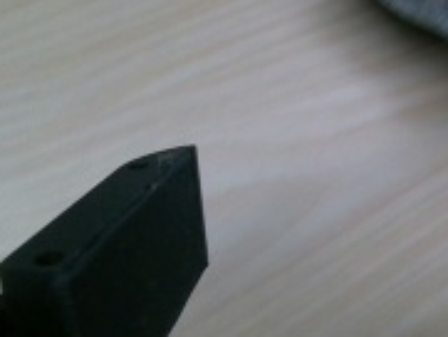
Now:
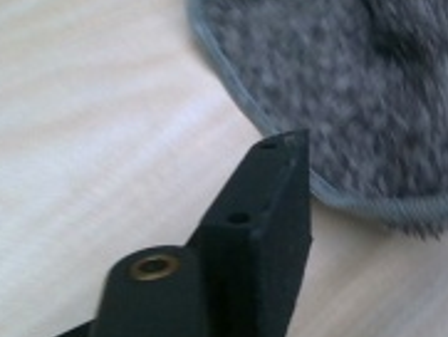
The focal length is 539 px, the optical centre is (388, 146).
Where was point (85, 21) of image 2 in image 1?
[243, 94]
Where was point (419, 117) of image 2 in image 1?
moved
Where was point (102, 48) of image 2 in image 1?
[255, 125]
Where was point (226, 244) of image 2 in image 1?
on the gripper
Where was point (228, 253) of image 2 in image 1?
on the gripper
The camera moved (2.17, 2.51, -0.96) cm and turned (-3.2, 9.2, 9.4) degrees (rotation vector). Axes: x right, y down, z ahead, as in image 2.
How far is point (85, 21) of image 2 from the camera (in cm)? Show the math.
Same point in image 1: (243, 94)
Lens distortion: small
With the camera's turn undone = (243, 94) rotated by (3.2, -9.2, -9.4) degrees = (135, 93)
Disparity in y = 93 - 21 = 72 px
Pixels from centre = 93 - 146 = -53 px
Depth = (focal length * move down - pixels from centre * move ahead) / disparity = (539 * 2.51 - (-53) * (-0.96)) / 72 = (1352.89 - 50.88) / 72 = 1302.01 / 72 = 18.1 cm
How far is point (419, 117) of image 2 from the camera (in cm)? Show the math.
Same point in image 1: it moved, so can't triangulate
Depth ≈ 18.4 cm
